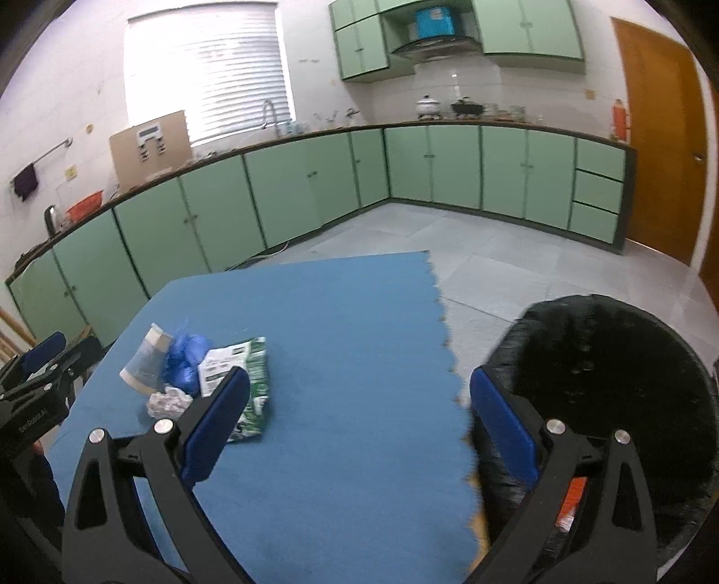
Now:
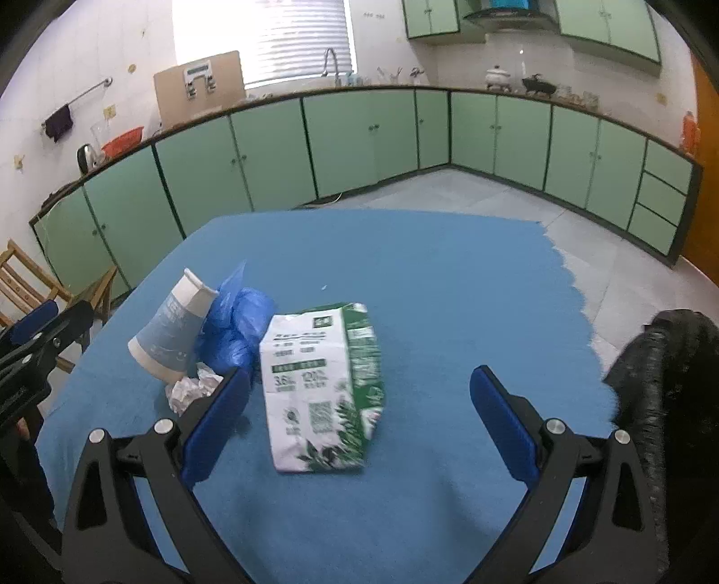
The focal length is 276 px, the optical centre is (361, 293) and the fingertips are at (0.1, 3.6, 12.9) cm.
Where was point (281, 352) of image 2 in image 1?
[210, 369]
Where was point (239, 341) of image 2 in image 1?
[189, 367]
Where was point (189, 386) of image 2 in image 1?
[160, 396]
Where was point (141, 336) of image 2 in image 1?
[128, 366]
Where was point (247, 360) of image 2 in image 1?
[194, 378]
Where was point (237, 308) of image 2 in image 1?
[186, 347]
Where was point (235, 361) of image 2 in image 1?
[187, 380]
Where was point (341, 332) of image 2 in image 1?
[247, 354]
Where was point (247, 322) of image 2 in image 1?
[193, 355]
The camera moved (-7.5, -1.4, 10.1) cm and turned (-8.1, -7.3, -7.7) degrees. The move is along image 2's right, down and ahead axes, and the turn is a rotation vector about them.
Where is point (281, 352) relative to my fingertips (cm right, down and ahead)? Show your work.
Same point in image 1: (210, 369)
Lens distortion: too large to triangulate
Depth ≈ 15.3 cm
Right of the camera ≈ -4.6 cm
Down from the camera ≈ 3.4 cm
Offset = (right, down, depth) − fingertips = (-4.6, 3.4, 15.3) − (0.1, 3.6, 12.9) = (-4.7, -0.2, 2.4) cm
Would the fingertips close on that exact spot? no
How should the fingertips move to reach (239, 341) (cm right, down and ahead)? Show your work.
Same point in image 1: (189, 367)
Lens distortion: too large to triangulate
Depth ≈ 18.1 cm
Right of the camera ≈ -8.7 cm
Down from the camera ≈ 3.4 cm
Offset = (right, down, depth) − fingertips = (-8.7, 3.4, 18.1) − (0.1, 3.6, 12.9) = (-8.8, -0.2, 5.2) cm
Would the fingertips close on that exact spot? no
